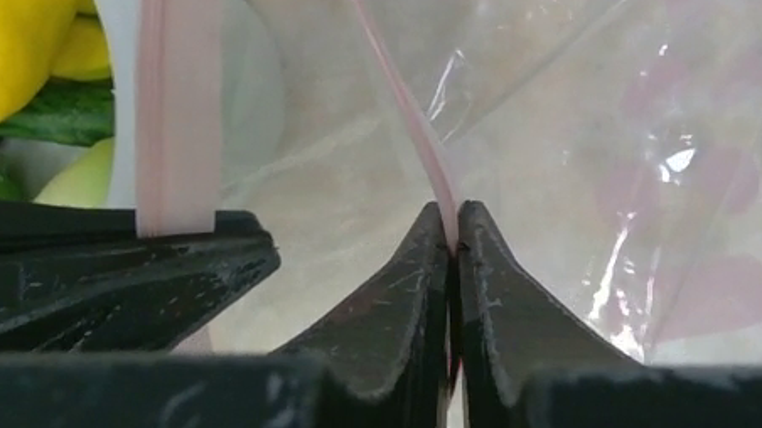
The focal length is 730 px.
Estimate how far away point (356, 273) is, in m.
0.34
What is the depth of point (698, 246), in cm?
31.0
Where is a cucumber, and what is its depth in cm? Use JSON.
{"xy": [66, 117], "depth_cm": 31.8}
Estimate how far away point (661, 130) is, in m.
0.31
